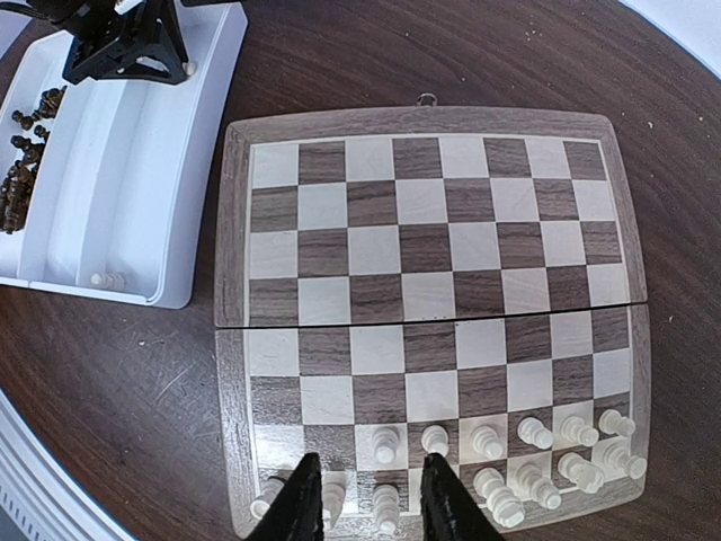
**Which object has the greater depth, the spot at (597, 157) or the spot at (153, 38)?**
The spot at (597, 157).

**Which object has the greater depth, the spot at (457, 434) or the spot at (291, 53)?**
The spot at (291, 53).

**Which object has the greater depth, the spot at (74, 362) or the spot at (619, 320)?**
The spot at (74, 362).

**Is the spot at (652, 267) less than 10 centimetres out from the lens?**
No.

**how far between the spot at (619, 320) and the spot at (291, 53)**
32 centimetres.

